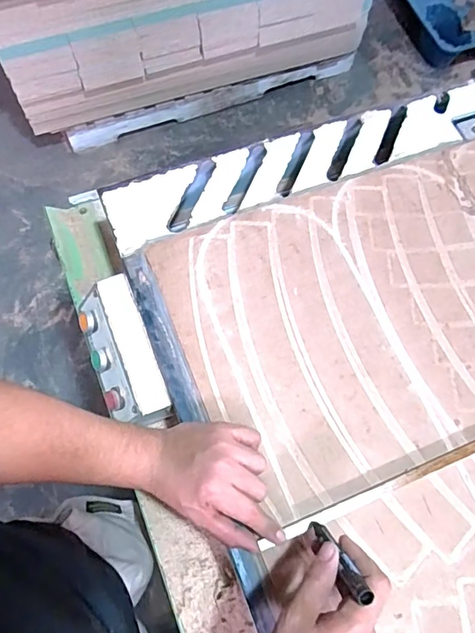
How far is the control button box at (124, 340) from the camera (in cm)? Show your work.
Opposite edges: (98, 281), (149, 425)
Real size parallel to the image plane: about 19.0 cm
Size in the image = sqrt((149 - 98)^2 + (425 - 281)^2) = 153 px
Focal length: about 490 px
Depth = focal length * real size / size in the image = 490 * 19.0 / 153 = 60.8 cm
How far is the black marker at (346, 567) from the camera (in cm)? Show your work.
Opposite edges: (313, 521), (364, 605)
Real size parallel to the image plane: about 9.0 cm
Size in the image = sqrt((364 - 313)^2 + (605 - 521)^2) = 98 px
Depth = focal length * real size / size in the image = 490 * 9.0 / 98 = 45.0 cm
